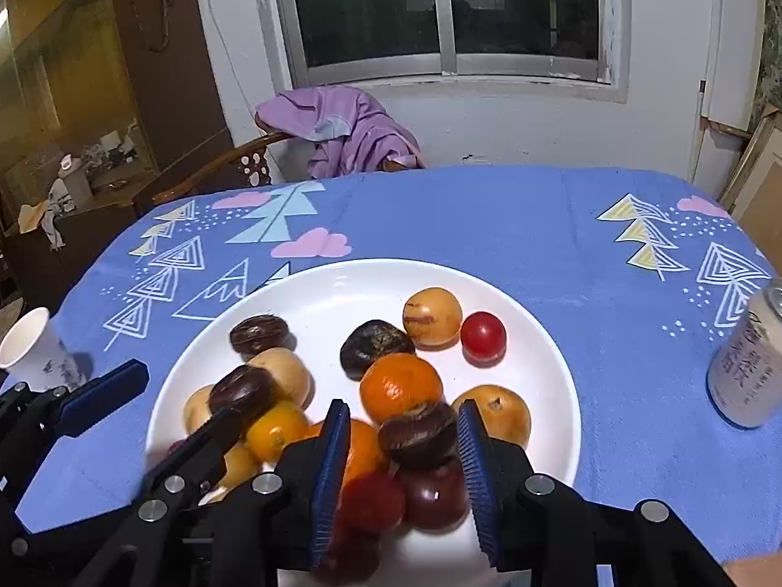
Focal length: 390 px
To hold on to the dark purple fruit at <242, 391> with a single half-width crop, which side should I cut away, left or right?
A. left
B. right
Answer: B
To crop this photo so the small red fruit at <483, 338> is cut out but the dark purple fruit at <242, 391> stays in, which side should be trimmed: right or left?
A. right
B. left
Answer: A
